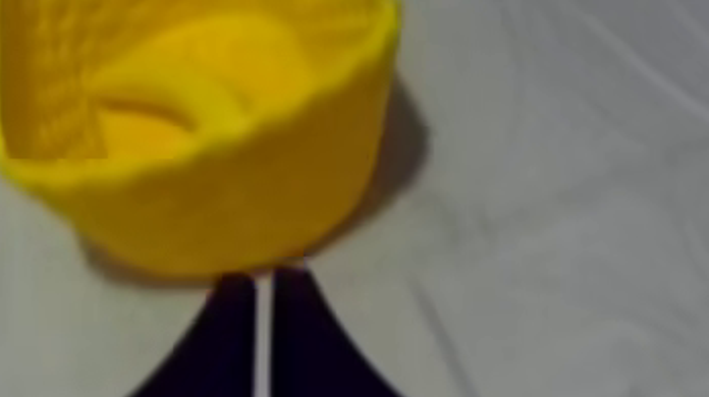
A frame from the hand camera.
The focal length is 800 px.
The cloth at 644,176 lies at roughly 38 cm from the camera.
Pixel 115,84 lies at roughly 45 cm from the camera.
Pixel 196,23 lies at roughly 48 cm from the camera.
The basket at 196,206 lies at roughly 31 cm from the camera.
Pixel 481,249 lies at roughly 37 cm from the camera.
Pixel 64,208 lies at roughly 30 cm from the camera.
